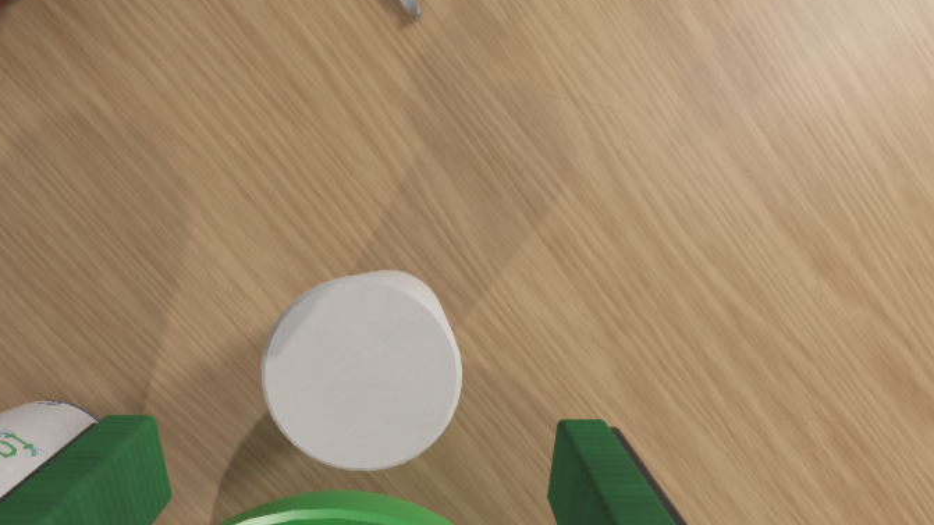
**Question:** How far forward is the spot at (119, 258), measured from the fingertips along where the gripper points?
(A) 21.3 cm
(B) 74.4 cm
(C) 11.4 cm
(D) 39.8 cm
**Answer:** C

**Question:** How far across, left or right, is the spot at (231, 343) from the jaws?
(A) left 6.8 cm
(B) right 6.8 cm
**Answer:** A

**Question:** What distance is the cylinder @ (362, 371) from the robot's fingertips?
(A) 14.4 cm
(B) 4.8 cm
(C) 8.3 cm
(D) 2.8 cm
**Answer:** D

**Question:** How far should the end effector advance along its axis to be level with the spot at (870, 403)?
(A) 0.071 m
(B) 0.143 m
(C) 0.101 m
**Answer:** C

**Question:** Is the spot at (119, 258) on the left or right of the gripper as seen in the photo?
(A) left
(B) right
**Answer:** A

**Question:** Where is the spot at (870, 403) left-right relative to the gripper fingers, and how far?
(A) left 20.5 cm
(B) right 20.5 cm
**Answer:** B

